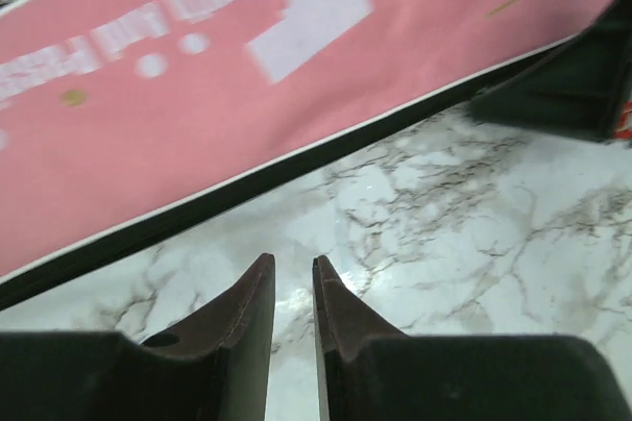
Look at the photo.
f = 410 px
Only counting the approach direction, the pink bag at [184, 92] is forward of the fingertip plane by 10.1 cm.
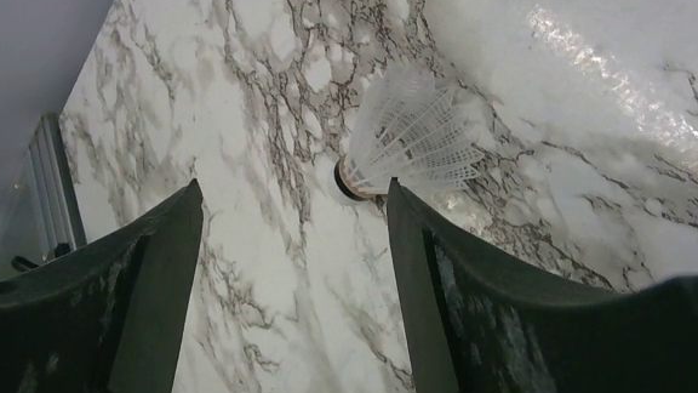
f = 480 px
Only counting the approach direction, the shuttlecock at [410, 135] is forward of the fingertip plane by 7.7 cm.
